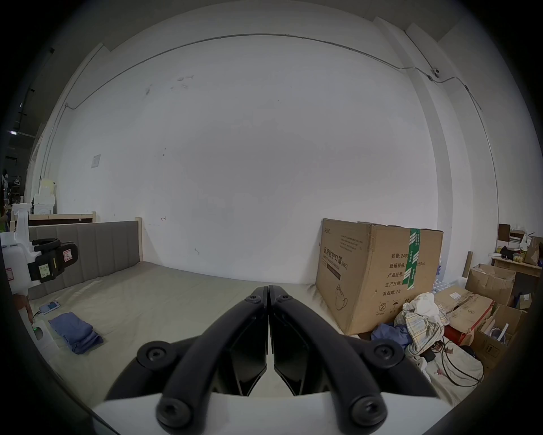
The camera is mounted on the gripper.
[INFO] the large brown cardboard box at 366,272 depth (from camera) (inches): 20.7
